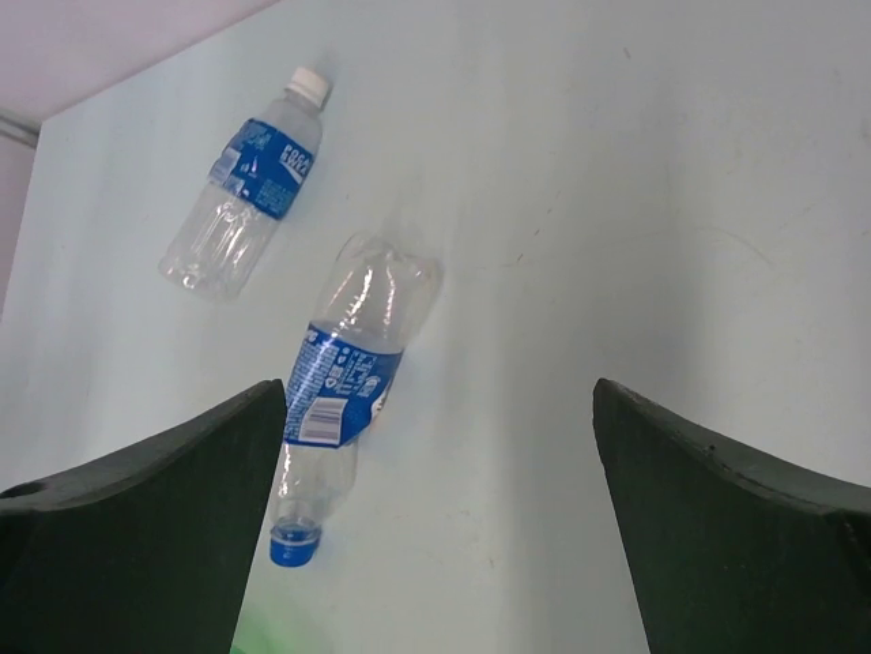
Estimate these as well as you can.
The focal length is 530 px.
From a fixed spot the same distance from both, which of the barcode near 321,423 or the blue label near 264,166 would need less zoom to fill the frame?

the blue label

Viewed upside down, would the barcode near 321,423 look higher in the photo than the blue-labelled bottle near 379,293?

yes

If the two vertical halves of the frame changed places, would the blue label near 264,166 be found to the right of the centre line?

yes

